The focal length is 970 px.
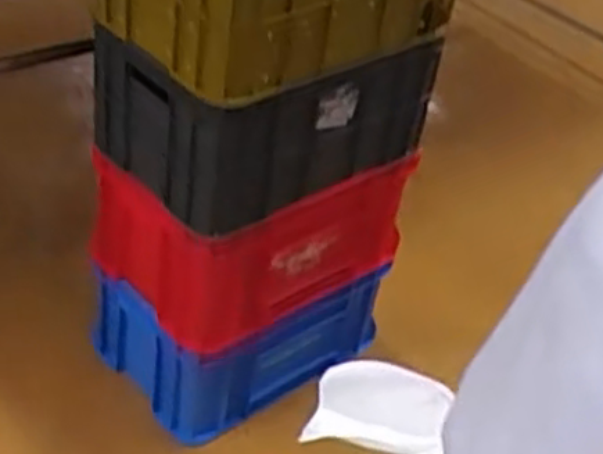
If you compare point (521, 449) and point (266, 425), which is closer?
point (521, 449)

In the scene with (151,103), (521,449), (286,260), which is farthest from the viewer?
(286,260)

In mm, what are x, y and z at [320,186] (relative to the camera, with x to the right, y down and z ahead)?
(33, -69, 1672)

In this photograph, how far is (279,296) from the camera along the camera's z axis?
1776 millimetres

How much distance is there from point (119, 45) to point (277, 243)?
42.9 centimetres

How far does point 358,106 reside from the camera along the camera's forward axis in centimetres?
166.9

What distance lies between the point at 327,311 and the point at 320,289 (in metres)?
0.076

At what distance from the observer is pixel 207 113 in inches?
57.55

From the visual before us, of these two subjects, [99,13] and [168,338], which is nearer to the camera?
[99,13]

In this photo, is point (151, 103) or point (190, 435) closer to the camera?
point (151, 103)

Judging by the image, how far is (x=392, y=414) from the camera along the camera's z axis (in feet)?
2.750

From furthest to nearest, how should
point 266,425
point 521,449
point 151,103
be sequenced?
1. point 266,425
2. point 151,103
3. point 521,449

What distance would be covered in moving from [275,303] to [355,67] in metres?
0.457

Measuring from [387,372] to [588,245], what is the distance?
1.267 ft

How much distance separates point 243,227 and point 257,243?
0.037 m

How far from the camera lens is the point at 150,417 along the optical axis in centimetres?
192.6

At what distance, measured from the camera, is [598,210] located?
49.2cm

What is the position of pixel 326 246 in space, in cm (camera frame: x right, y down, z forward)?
(4.5, 3.6, 178.0)

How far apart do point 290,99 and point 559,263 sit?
1032mm

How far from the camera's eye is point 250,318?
1740 mm

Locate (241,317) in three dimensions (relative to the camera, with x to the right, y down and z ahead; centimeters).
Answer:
(-10.8, 16.2, 173.6)

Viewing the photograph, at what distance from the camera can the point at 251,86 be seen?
1405 millimetres

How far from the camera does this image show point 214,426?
1.884 meters
